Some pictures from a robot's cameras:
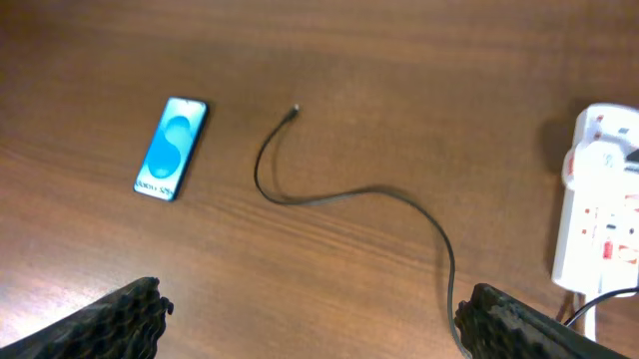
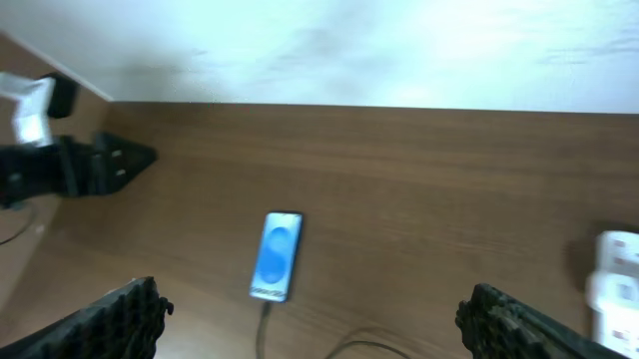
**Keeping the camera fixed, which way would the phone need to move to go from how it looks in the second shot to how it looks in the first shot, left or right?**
left

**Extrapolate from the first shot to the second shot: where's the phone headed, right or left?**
right

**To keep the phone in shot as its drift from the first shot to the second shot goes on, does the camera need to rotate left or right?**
right

